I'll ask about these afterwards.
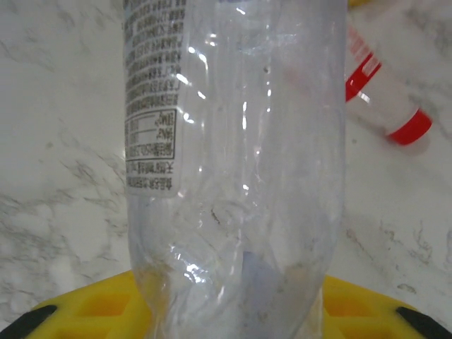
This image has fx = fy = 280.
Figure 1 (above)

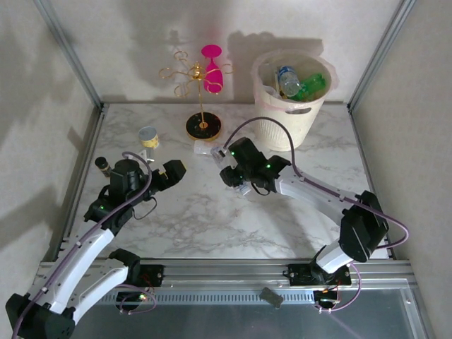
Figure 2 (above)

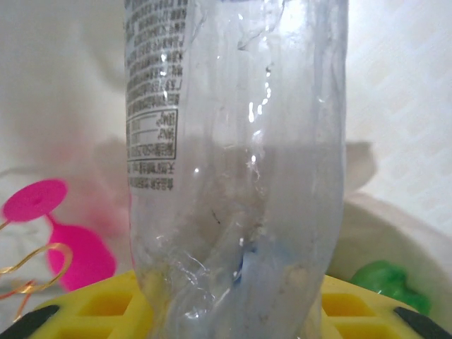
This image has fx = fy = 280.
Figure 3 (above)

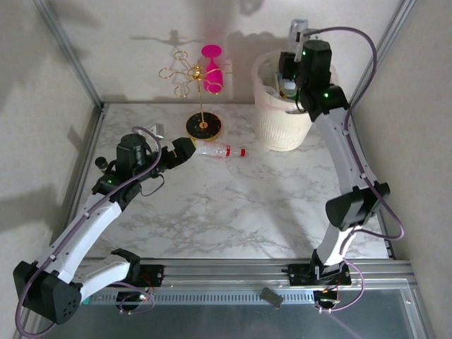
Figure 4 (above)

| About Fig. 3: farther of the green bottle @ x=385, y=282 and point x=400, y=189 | point x=400, y=189 |
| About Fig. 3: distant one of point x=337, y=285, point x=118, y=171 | point x=118, y=171 |
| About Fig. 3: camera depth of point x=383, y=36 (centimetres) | 27 |
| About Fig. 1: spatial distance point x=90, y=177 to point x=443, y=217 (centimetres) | 31 |
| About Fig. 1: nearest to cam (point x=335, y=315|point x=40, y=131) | point x=335, y=315 |
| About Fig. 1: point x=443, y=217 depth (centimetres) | 23 |
